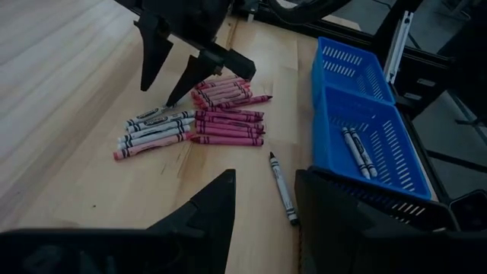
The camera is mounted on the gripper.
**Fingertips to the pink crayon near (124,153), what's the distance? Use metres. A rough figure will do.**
Estimated at 0.20 metres.

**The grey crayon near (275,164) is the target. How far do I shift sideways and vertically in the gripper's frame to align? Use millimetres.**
It's 25 millimetres right and 73 millimetres down in the gripper's frame.

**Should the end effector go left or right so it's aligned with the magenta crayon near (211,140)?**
Left, that's it.

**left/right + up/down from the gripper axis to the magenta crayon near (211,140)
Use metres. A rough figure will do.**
Move 0.05 metres left and 0.05 metres down.

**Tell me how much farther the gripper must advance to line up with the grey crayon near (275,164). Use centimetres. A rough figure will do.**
Estimated 17 centimetres.

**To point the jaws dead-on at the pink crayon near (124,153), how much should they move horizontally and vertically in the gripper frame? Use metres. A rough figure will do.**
Shift 0.14 metres left and 0.05 metres down.

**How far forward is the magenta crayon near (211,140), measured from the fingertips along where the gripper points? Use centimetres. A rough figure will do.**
Close to 18 centimetres.

